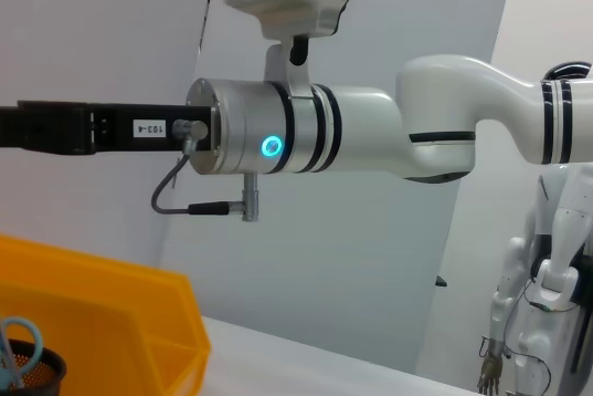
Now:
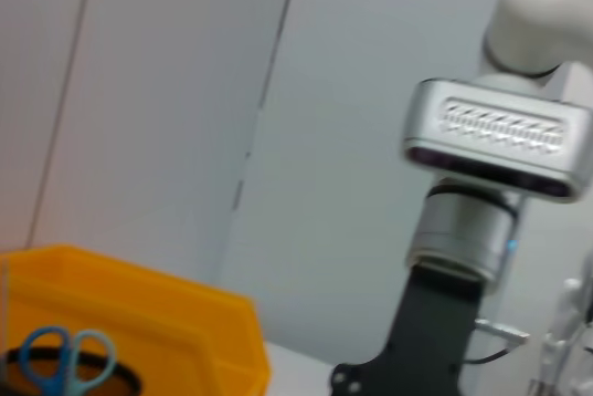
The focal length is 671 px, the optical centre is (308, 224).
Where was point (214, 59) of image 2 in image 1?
[138, 34]
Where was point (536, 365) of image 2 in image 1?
[486, 323]
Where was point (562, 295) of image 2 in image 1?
[508, 254]
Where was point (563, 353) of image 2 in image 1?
[511, 309]
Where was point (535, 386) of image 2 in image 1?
[486, 344]
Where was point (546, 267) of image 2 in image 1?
[492, 227]
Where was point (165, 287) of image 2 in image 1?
[97, 269]
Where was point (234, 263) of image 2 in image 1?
[176, 242]
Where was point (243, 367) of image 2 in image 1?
[183, 344]
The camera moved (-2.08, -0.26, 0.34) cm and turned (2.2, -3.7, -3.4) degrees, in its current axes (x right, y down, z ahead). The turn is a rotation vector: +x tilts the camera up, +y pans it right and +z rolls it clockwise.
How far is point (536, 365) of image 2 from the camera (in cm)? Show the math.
Same point in image 1: (486, 323)
Lens distortion: small
With the camera's turn undone = (486, 323) rotated by (-2.2, 3.7, 3.4) degrees = (527, 364)
Shift in x = 527 - 536 = -9 px, too small to triangulate
Depth ≈ 254.2 cm
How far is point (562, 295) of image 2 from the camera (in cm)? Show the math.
Same point in image 1: (508, 254)
Lens distortion: small
With the camera's turn undone = (508, 254) rotated by (-2.2, 3.7, 3.4) degrees = (554, 294)
Shift in x = 554 - 562 = -8 px, too small to triangulate
Depth ≈ 227.4 cm
